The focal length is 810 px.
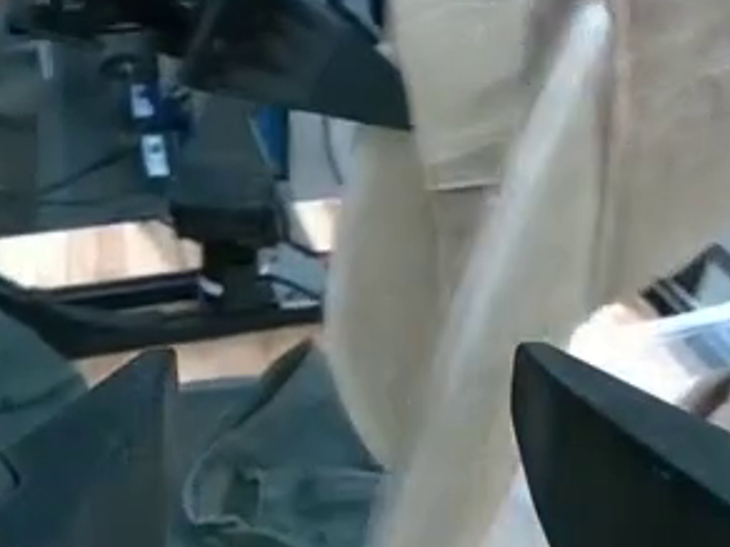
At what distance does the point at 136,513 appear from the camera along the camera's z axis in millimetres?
82

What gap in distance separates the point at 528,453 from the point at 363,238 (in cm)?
16.3

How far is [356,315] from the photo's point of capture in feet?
0.875

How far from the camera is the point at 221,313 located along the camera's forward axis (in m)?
0.678

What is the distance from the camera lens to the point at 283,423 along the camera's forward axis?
56.1 cm

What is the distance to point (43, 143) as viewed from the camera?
7.436 feet

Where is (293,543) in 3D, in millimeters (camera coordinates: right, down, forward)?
(-42, 154, 465)

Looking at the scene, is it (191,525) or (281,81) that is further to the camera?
(191,525)

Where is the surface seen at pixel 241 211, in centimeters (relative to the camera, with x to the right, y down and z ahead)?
(-9.5, -4.7, 60.9)

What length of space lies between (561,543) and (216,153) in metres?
0.536

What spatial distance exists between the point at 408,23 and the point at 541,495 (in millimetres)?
172

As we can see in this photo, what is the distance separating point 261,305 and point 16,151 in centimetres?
182.3

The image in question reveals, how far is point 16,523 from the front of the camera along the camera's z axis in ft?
0.200

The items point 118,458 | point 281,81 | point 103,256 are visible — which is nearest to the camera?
point 118,458

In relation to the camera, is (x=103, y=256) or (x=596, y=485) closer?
(x=596, y=485)

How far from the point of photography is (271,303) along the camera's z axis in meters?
0.686

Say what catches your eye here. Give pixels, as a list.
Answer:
- hanging hat (618, 131)

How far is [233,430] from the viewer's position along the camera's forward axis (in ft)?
1.802
